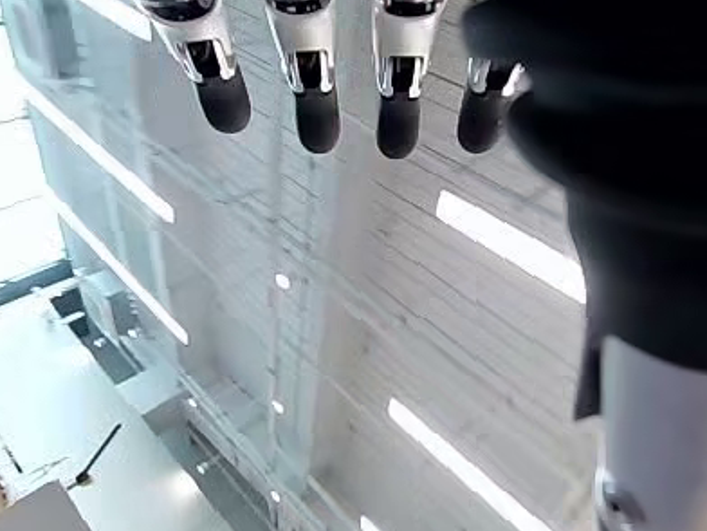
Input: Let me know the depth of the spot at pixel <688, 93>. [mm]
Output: 45 millimetres
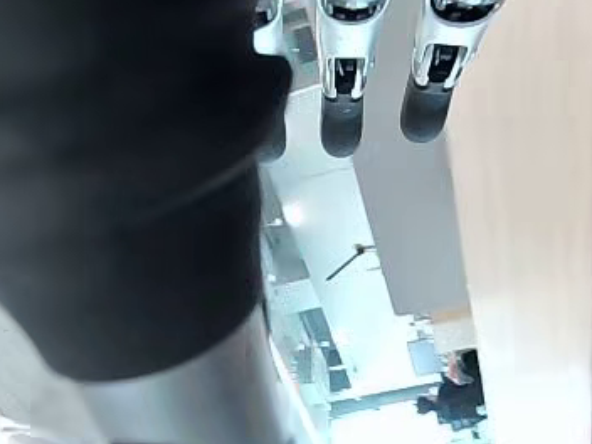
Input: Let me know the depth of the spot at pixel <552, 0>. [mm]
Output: 189 millimetres
